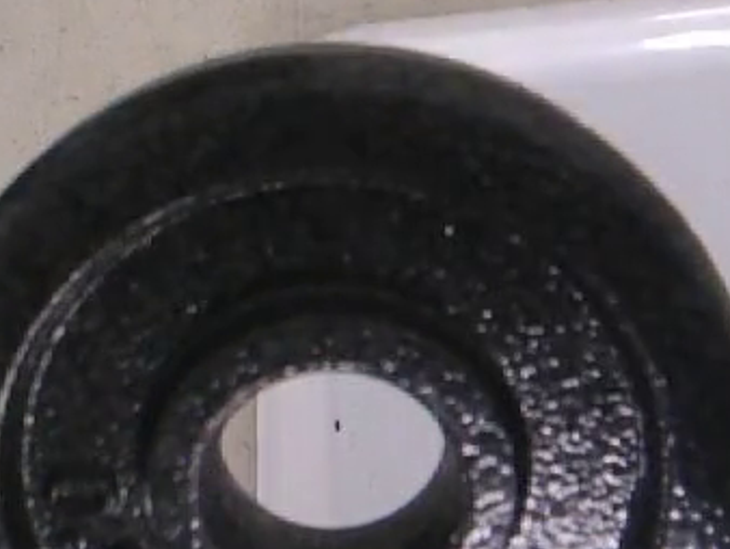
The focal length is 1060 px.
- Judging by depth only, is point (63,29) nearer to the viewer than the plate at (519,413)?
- No.
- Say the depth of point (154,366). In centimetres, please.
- Somewhere near 10.9 cm.
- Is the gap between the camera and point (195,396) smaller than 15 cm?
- Yes.
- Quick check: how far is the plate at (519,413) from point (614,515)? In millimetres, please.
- About 15 mm apart.
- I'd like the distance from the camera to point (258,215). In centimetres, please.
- Approximately 10.3 cm.
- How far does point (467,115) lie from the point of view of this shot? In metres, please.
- Approximately 0.102 m.
